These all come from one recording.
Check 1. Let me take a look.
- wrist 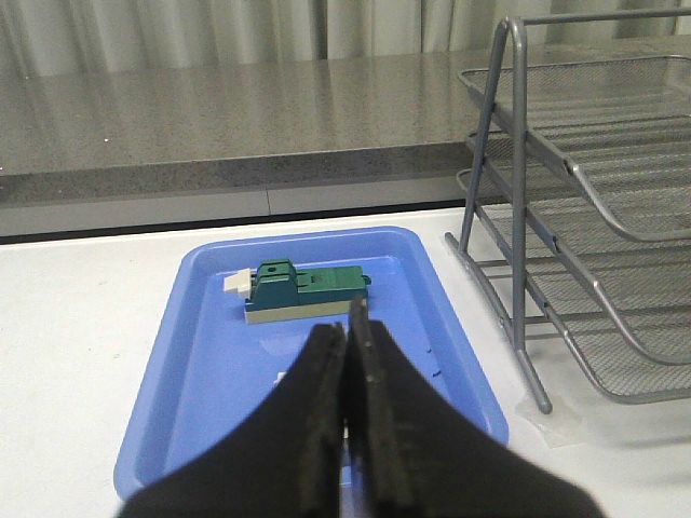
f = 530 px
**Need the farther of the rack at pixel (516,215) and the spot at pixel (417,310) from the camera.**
spot at pixel (417,310)

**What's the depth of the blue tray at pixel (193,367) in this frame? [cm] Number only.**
47

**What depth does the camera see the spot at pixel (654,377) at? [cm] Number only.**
41

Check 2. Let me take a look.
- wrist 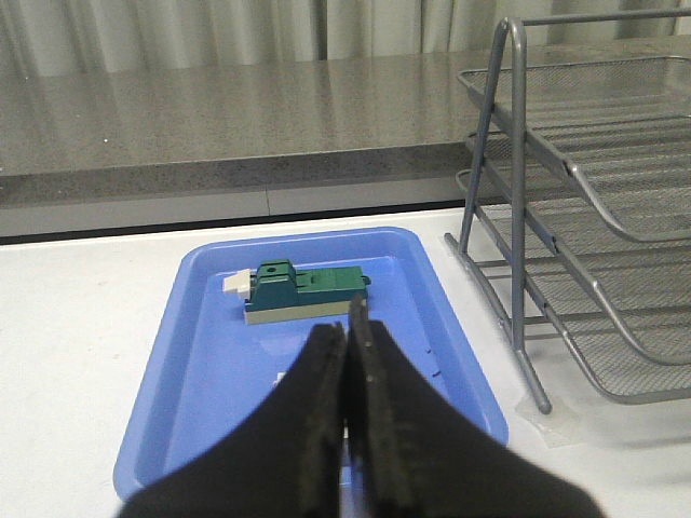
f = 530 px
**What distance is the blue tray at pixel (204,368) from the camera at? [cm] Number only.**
47

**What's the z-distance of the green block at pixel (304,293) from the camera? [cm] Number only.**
51

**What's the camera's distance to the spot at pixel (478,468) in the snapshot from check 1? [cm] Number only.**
7

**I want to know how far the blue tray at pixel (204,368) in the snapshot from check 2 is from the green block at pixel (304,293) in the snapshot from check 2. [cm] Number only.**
11

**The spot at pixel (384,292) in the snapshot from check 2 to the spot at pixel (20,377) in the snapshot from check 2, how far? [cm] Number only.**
35

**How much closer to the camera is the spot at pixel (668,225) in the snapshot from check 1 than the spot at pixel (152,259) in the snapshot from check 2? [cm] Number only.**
32

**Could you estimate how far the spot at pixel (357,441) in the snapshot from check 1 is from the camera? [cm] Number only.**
9

